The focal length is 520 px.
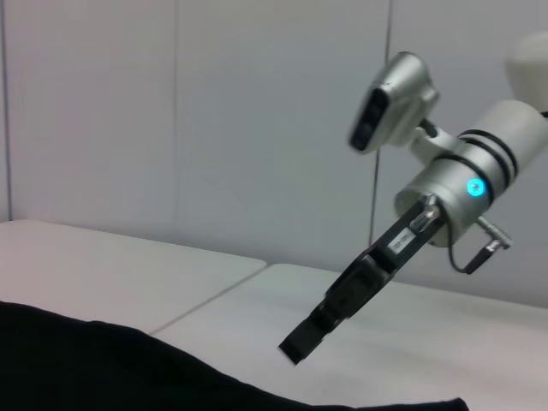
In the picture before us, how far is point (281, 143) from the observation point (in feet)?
2.88

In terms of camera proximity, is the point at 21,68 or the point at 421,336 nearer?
the point at 421,336

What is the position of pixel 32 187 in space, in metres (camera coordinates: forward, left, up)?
(1.076, 0.480, 0.042)

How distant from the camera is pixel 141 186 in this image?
98.8 cm

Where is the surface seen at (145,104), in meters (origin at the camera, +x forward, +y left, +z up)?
(0.952, 0.224, 0.190)

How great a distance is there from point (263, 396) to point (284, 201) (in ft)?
1.61

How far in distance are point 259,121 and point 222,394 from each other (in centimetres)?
54.0

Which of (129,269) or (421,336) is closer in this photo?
(421,336)

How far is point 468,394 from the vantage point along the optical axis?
0.50 meters

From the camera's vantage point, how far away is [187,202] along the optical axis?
37.83 inches

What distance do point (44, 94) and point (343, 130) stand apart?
591 mm

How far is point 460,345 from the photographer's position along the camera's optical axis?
60.8 centimetres

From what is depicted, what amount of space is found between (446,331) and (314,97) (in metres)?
0.41

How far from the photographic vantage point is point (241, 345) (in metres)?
0.57

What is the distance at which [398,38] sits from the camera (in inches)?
30.83

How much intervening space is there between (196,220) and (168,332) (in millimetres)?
390

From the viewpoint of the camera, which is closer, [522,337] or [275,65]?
[522,337]

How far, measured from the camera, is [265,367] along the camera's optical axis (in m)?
0.52

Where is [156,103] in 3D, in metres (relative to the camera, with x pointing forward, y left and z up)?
(0.944, 0.202, 0.190)

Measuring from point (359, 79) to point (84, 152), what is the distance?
545mm

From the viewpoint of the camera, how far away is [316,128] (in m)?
0.85

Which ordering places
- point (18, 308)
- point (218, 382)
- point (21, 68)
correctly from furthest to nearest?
1. point (21, 68)
2. point (18, 308)
3. point (218, 382)

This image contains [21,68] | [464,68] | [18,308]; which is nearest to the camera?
[18,308]
